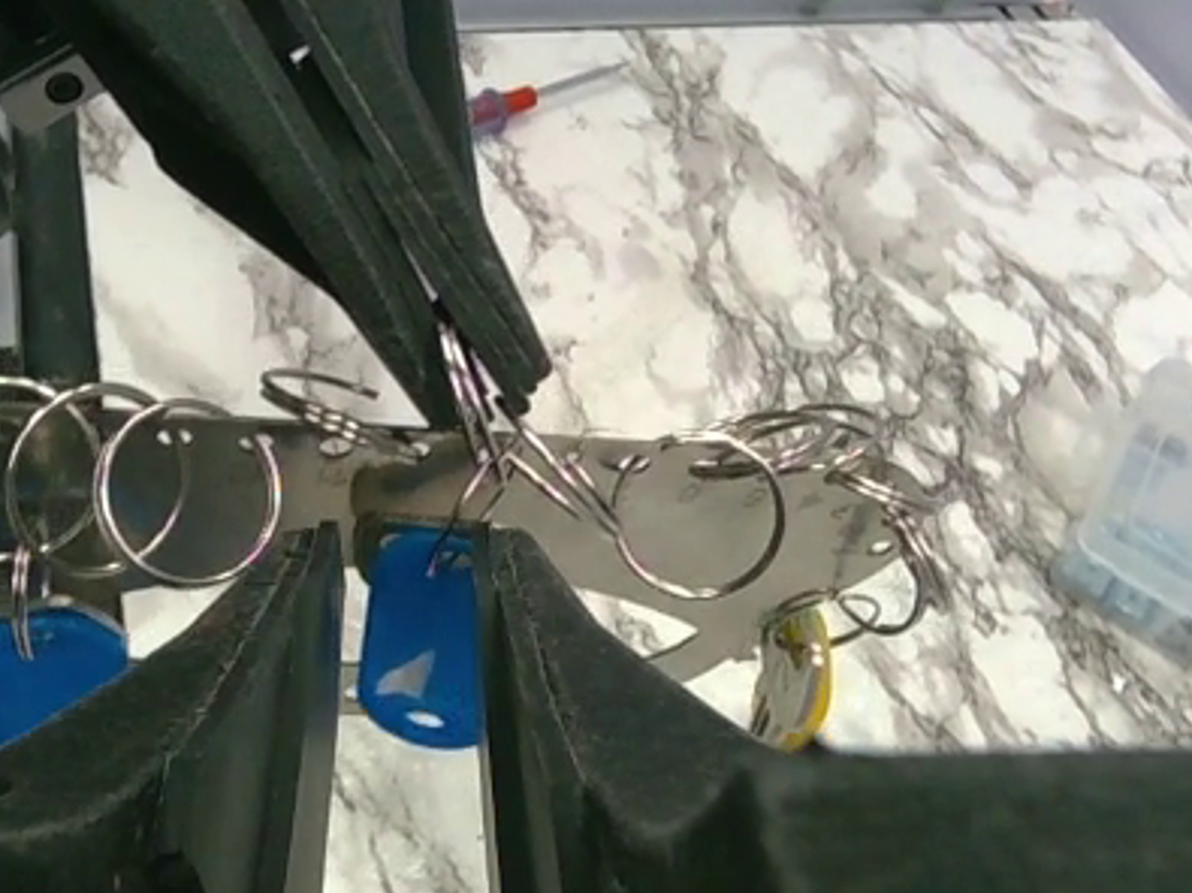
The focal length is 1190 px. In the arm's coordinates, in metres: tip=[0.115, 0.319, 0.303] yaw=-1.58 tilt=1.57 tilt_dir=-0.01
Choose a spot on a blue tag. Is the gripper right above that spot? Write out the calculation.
Blue tag: at (417, 695)
Going straight down, the gripper lands at: (403, 559)
Offset right in the picture ≈ 0.003 m
Offset up in the picture ≈ -0.013 m
Picture right, in the arm's axes = (cos(yaw), sin(yaw)) = (cos(-1.58), sin(-1.58)) = (-0.009, -1.000)
Picture up, in the arm's axes = (-sin(yaw), cos(yaw)) = (1.000, -0.009)
Move = offset right × picture right + offset up × picture up = 0.003 × (-0.009, -1.000) + (-0.013) × (1.000, -0.009) = (-0.013, -0.003) m
Goal = tip + move = (0.115, 0.319) + (-0.013, -0.003) = (0.102, 0.316) m
Distance to move = √((-0.013)² + (-0.003)²) = 0.013 m
Lined up (within 0.02 m)? 0.013 < 0.02, so yes
